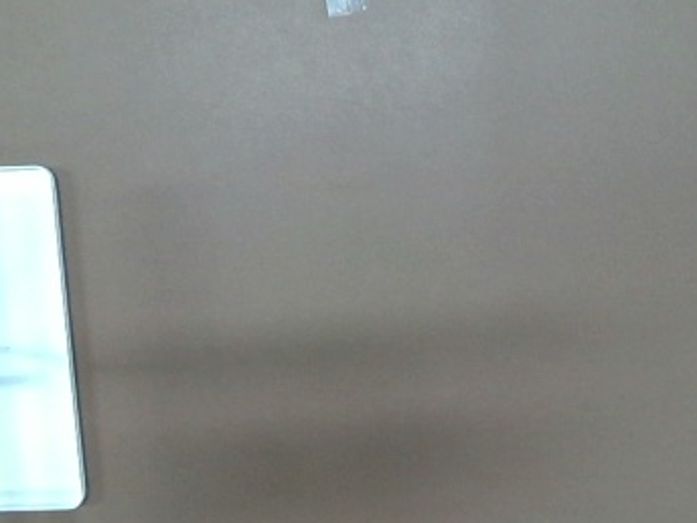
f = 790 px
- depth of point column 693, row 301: 20.9 in
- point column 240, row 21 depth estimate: 20.0 in
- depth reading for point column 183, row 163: 20.5 in
